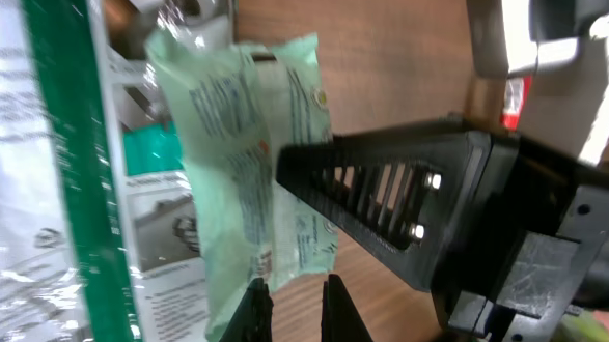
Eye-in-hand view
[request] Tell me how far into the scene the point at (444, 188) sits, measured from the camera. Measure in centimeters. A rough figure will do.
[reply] 12 centimeters.
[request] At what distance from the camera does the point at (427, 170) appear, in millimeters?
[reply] 123 millimeters.
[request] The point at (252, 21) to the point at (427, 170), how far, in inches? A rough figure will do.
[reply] 4 inches.
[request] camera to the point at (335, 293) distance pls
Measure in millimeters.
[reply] 79 millimeters.
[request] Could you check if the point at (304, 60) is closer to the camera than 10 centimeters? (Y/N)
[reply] N.
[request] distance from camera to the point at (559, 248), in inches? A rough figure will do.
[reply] 4 inches.
